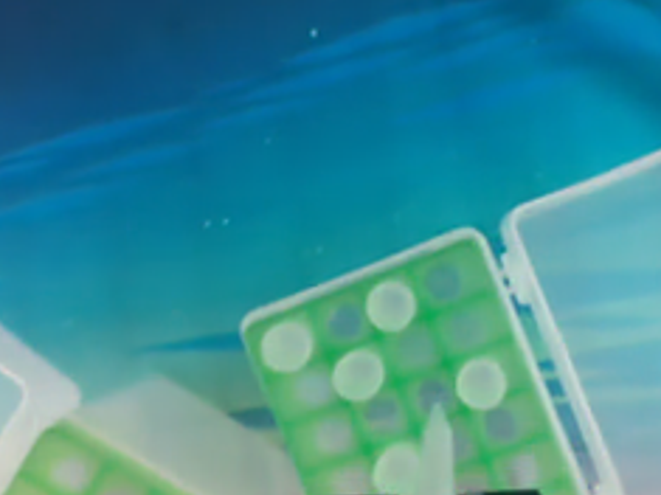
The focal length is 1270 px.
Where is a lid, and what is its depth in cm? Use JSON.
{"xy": [651, 271], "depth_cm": 54.6}
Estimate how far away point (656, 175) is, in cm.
54.6
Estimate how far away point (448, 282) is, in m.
0.412
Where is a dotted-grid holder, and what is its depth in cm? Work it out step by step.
Position in the image: (395, 344)
Edges: (293, 459), (534, 363)
Span in the image = √((534 - 293)² + (459 - 363)²) = 259 px
Real span ≈ 8.5 cm
Depth = focal length · real span / span in the image = 1270 · 8.5 / 259 = 41.7 cm
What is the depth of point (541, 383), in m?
0.416
